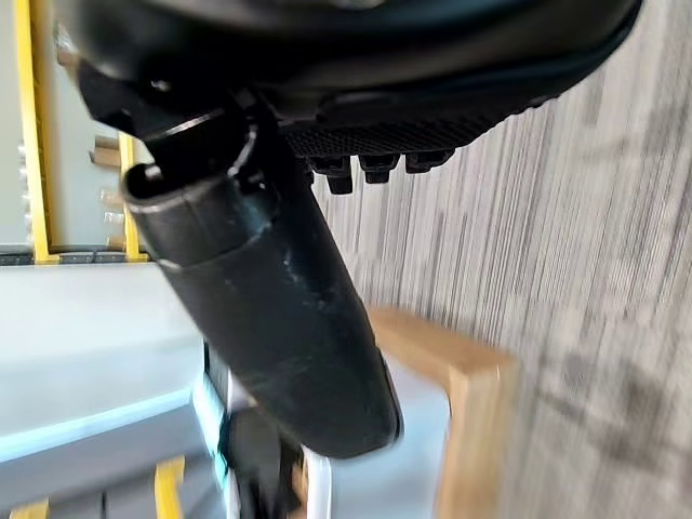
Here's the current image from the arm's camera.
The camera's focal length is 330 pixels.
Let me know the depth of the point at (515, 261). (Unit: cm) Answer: 66.9 cm
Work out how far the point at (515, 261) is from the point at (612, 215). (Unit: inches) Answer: 7.0 in
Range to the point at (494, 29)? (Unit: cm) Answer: 4.5 cm
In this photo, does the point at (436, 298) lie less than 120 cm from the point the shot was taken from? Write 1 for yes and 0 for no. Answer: 1
